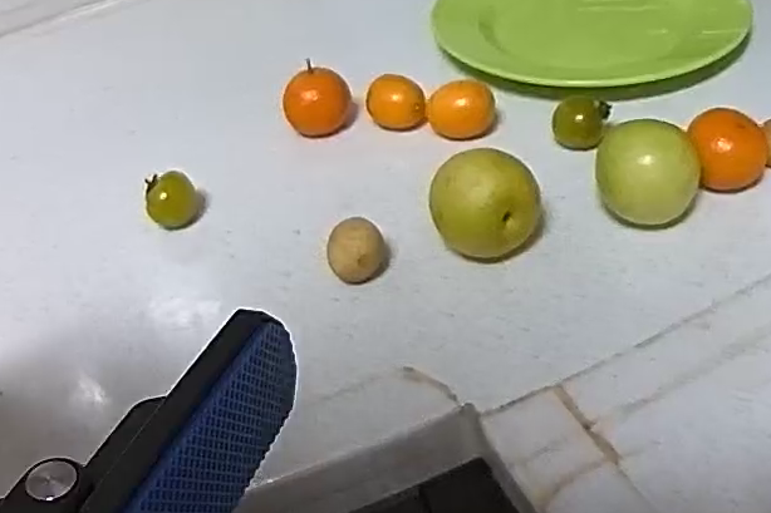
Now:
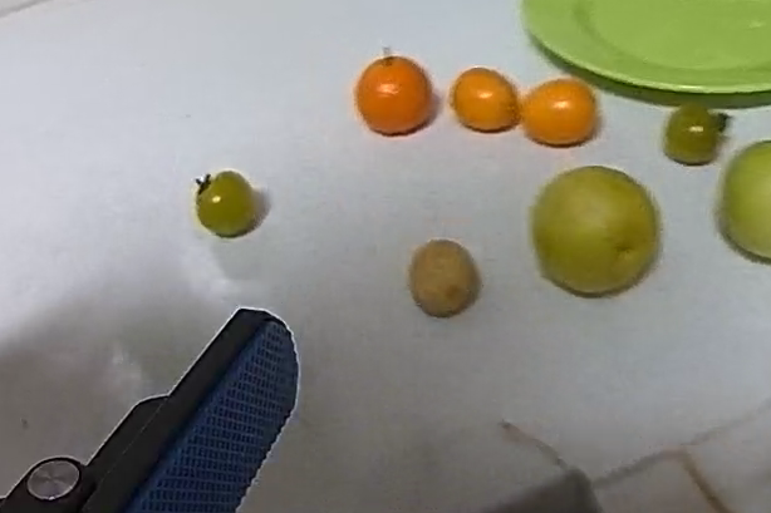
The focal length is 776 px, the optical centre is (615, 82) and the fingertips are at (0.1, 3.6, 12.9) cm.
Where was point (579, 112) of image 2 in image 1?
[478, 108]
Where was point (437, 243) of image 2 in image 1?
[349, 221]
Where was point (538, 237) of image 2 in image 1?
[434, 212]
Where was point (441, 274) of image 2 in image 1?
[352, 245]
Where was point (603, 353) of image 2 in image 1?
[493, 307]
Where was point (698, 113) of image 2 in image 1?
[583, 104]
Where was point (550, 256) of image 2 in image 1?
[444, 227]
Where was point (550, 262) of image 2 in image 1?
[446, 233]
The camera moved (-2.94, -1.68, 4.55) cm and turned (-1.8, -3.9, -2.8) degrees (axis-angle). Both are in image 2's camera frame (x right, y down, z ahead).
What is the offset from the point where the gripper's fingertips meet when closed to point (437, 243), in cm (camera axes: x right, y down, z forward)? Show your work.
In image 1: (349, 221)
Lens distortion: large, but it has little effect on this depth
Corrected for the turn = (349, 221) rotated by (1.8, 3.9, 2.8) degrees = (402, 182)
Parallax in y = 182 − 243 = -61 px
Pixels from centre = 182 − 82 = 100 px
Depth = (focal length × move down − pixels from centre × move ahead) ÷ parallax = (776 × (-1.68) − 100 × 4.55) ÷ (-61) = (-1303.68 − 455) ÷ (-61) = -1758.68 ÷ (-61) = 28.8 cm
Right of the camera ≈ -6.8 cm
Down from the camera ≈ 6.2 cm
From the fingertips = (right, down, depth) − fingertips = (-6.8, 6.2, 28.8) − (0.1, 3.6, 12.9) = (-6.9, 2.6, 15.9) cm
Between the fingers? no
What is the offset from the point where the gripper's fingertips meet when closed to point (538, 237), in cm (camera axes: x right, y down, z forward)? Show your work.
In image 1: (434, 212)
Lens distortion: small
Corrected for the turn = (434, 212) rotated by (1.8, 3.9, 2.8) degrees = (484, 178)
Parallax in y = 178 − 237 = -59 px
Pixels from centre = 178 − 82 = 96 px
Depth = (focal length × move down − pixels from centre × move ahead) ÷ parallax = (776 × (-1.68) − 96 × 4.55) ÷ (-59) = (-1303.68 − 436.8) ÷ (-59) = -1740.48 ÷ (-59) = 29.5 cm
Right of the camera = (x − centre x) × depth ÷ focal length = (538 − 615) × 29.5 ÷ 776 = -2.9 cm
Down from the camera = (y − centre y) × depth ÷ focal length = (237 − 82) × 29.5 ÷ 776 = 5.9 cm
From the fingertips = (right, down, depth) − fingertips = (-2.9, 5.9, 29.5) − (0.1, 3.6, 12.9) = (-3.0, 2.3, 16.6) cm
Between the fingers? no
